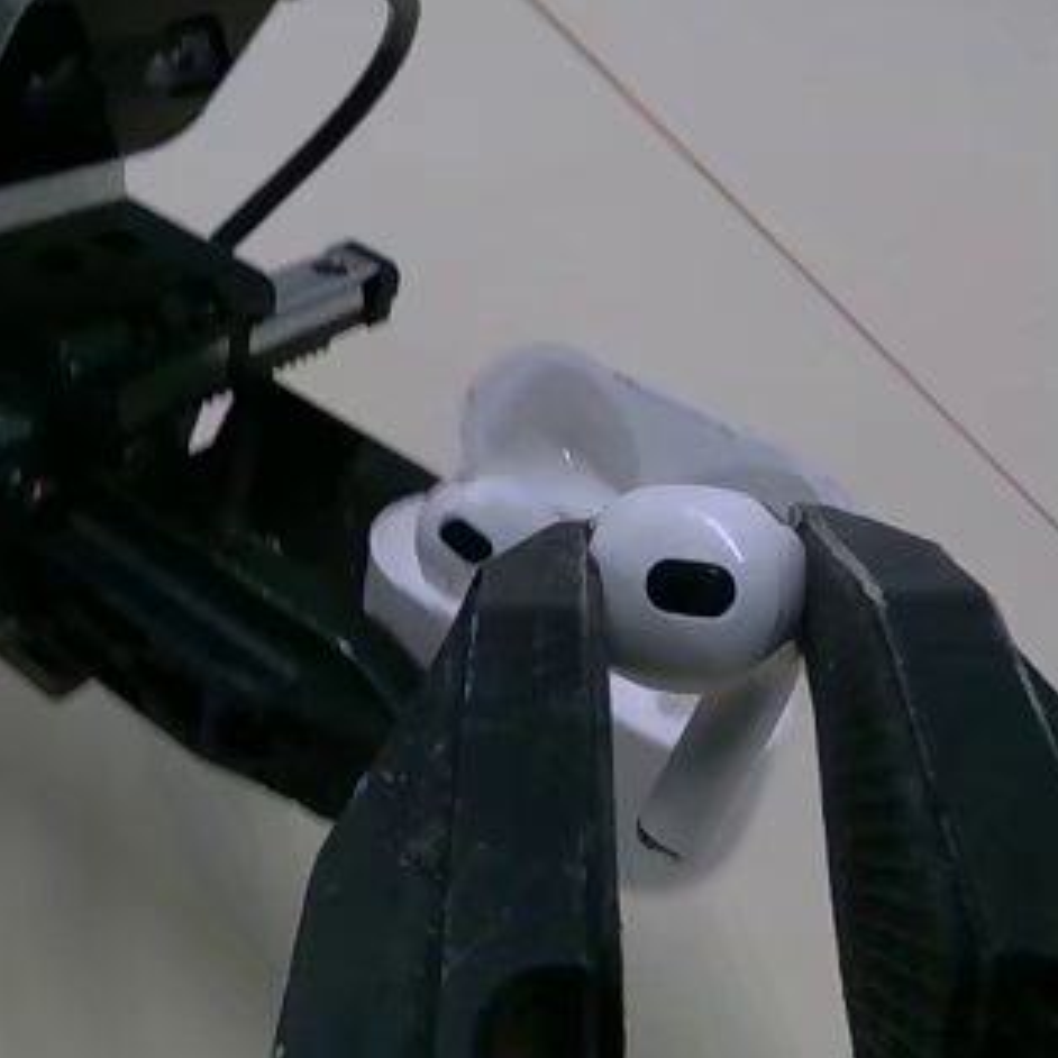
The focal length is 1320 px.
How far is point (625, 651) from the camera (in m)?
0.10
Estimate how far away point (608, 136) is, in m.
0.54
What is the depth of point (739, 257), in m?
0.48
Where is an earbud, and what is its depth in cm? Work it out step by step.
Pixel: (702, 571)
Endpoints: (697, 486), (697, 692)
Span in pixels = 692 - 486 = 206 px
True span ≈ 1.5 cm
Distance from the camera = focal length * true span / span in pixels = 1320 * 1.5 / 206 = 9.6 cm
